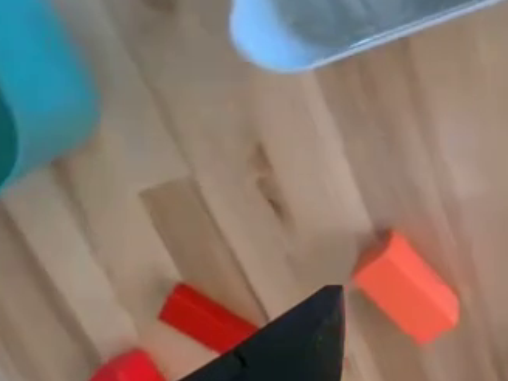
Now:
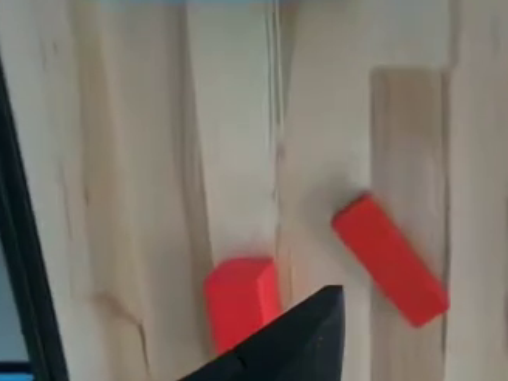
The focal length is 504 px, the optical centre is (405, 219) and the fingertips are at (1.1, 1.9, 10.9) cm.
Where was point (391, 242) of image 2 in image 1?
[216, 315]
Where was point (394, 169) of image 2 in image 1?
[192, 259]
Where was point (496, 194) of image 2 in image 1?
[277, 254]
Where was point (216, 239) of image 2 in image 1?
[100, 347]
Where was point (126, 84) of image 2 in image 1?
out of view
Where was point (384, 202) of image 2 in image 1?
[196, 286]
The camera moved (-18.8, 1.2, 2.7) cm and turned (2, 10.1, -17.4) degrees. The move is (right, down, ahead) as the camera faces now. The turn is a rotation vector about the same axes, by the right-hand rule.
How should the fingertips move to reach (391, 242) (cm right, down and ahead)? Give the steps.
In image 1: (216, 315)
Lens distortion: small
With the camera's turn undone = (216, 315) rotated by (-2, -10.1, 17.4) degrees = (80, 261)
Disparity in x = 80 − 391 = -311 px
Pixels from centre = 80 − 405 = -325 px
Depth = (focal length × move right − pixels from centre × move ahead) ÷ disparity = (504 × (-18.8) − (-325) × 2.7) ÷ (-311) = (-9475.2 − (-877.5)) ÷ (-311) = -8597.7 ÷ (-311) = 27.6 cm
Right of the camera = (x − centre x) × depth ÷ focal length = (391 − 405) × 27.6 ÷ 504 = -0.8 cm
Down from the camera = (y − centre y) × depth ÷ focal length = (242 − 219) × 27.6 ÷ 504 = 1.3 cm
Offset = (right, down, depth) − fingertips = (-0.8, 1.3, 27.6) − (1.1, 1.9, 10.9) = (-1.9, -0.6, 16.7) cm
Between the fingers? no
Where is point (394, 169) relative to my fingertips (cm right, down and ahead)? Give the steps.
In image 1: (192, 259)
Lens distortion: small
With the camera's turn undone = (192, 259) rotated by (-2, -10.1, 17.4) degrees = (73, 195)
Disparity in x = 73 − 394 = -321 px
Pixels from centre = 73 − 405 = -332 px
Depth = (focal length × move right − pixels from centre × move ahead) ÷ disparity = (504 × (-18.8) − (-332) × 2.7) ÷ (-321) = (-9475.2 − (-896.4)) ÷ (-321) = -8578.8 ÷ (-321) = 26.7 cm
Right of the camera = (x − centre x) × depth ÷ focal length = (394 − 405) × 26.7 ÷ 504 = -0.6 cm
Down from the camera = (y − centre y) × depth ÷ focal length = (169 − 219) × 26.7 ÷ 504 = -2.6 cm
Offset = (right, down, depth) − fingertips = (-0.6, -2.6, 26.7) − (1.1, 1.9, 10.9) = (-1.7, -4.5, 15.8) cm
Between the fingers? no
